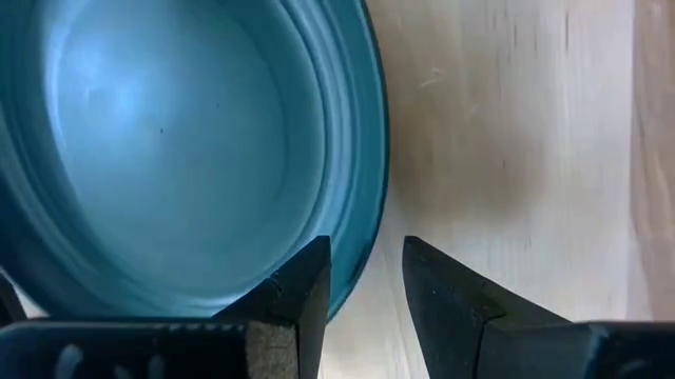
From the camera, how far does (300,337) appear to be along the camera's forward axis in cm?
6.1

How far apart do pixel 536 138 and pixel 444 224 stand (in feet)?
0.14

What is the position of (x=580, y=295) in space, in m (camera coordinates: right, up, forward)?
(0.084, -0.036, 0.117)

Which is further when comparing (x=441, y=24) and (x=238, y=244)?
(x=238, y=244)

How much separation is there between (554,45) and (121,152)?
0.17 metres

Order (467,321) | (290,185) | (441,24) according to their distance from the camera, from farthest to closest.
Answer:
(290,185) → (441,24) → (467,321)

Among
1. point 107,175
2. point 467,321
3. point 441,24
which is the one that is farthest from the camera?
point 107,175

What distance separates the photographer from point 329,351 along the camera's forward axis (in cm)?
15.5

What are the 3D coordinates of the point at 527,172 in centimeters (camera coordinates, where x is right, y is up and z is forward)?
(6.2, 0.7, 11.1)

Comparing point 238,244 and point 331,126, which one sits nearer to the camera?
point 331,126

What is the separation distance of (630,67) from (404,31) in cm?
6.5

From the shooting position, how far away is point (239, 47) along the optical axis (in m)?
0.12

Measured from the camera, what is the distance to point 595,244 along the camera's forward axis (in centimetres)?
11.1

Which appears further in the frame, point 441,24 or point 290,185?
point 290,185

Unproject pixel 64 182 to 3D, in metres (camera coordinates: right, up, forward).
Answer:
(-0.128, 0.005, 0.157)

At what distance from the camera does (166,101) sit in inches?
5.29

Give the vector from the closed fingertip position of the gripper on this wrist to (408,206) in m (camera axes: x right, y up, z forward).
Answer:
(0.015, 0.014, 0.016)

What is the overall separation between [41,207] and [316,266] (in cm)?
15.6

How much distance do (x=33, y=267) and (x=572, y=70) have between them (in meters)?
0.23

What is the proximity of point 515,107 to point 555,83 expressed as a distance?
0.01 m

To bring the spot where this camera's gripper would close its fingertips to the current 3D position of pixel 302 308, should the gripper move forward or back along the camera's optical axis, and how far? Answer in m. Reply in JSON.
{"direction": "back", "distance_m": 0.047}

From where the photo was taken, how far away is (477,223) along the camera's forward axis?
0.12 meters

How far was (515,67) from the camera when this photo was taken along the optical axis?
10.4 centimetres

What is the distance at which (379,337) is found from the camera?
0.14 metres

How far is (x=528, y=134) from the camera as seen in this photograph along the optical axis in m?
0.11

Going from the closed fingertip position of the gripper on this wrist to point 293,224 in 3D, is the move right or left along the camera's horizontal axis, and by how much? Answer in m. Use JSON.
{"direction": "left", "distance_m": 0.028}

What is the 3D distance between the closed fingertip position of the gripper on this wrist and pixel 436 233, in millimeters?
30
